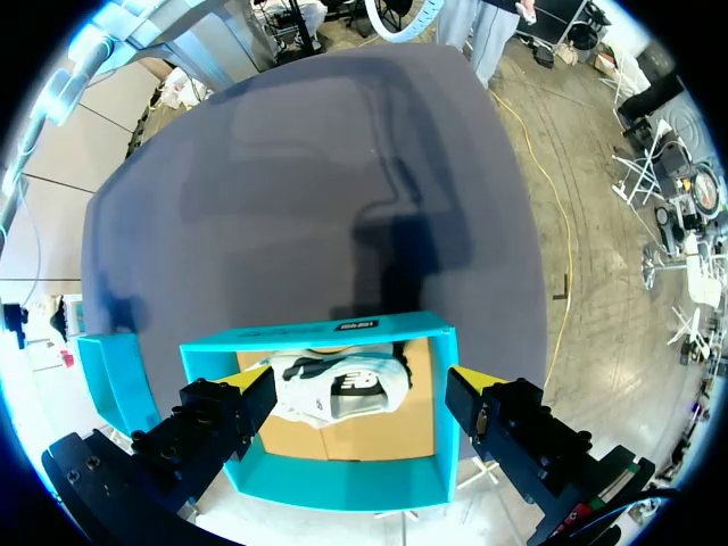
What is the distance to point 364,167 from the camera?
15.30 inches

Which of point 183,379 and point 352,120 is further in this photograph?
point 183,379

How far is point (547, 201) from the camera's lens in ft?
3.492

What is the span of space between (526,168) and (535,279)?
3.876ft

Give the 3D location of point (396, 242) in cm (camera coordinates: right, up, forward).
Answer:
(5.5, 5.7, 38.1)

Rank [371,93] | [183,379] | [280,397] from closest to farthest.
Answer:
[280,397], [371,93], [183,379]

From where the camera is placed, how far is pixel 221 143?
423 mm

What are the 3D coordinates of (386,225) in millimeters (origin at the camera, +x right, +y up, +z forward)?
(39, 85, 383)

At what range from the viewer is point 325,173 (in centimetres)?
39.5

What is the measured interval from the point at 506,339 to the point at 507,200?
248 mm

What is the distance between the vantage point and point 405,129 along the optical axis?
382mm

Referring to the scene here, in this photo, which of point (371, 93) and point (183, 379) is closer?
point (371, 93)

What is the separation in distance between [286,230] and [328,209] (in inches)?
3.24

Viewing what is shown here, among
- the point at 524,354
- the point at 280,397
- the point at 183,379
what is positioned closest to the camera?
the point at 280,397

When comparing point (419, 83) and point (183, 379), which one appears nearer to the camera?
point (419, 83)

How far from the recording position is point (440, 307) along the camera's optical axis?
372mm

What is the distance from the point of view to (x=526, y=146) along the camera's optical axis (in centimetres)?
107.5

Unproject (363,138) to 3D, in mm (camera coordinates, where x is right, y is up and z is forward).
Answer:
(2, 258, 390)

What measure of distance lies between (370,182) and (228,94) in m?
0.501

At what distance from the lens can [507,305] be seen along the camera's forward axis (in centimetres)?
35.9

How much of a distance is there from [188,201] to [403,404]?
0.618 meters

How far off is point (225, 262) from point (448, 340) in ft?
1.340

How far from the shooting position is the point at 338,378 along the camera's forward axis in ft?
1.112
